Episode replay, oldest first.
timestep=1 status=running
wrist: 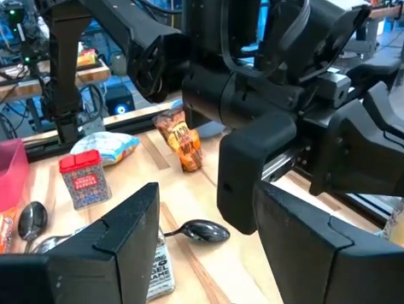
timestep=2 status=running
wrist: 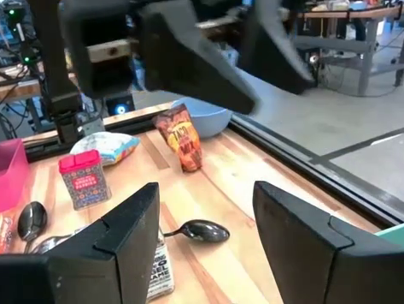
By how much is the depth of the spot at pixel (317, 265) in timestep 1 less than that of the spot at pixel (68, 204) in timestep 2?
40.7 centimetres
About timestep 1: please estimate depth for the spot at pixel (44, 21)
roughly 39.1 centimetres
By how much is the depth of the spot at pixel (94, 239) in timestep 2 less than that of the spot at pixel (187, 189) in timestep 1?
42.3 centimetres
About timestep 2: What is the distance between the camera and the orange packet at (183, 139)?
roughly 51.4 centimetres
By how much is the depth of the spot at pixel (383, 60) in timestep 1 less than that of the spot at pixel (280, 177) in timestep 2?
26.4 centimetres
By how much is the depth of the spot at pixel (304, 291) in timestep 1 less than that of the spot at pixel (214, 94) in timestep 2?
8.5 centimetres
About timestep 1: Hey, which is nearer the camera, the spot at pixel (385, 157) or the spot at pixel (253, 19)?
the spot at pixel (385, 157)
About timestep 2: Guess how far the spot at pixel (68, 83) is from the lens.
roughly 56.8 centimetres
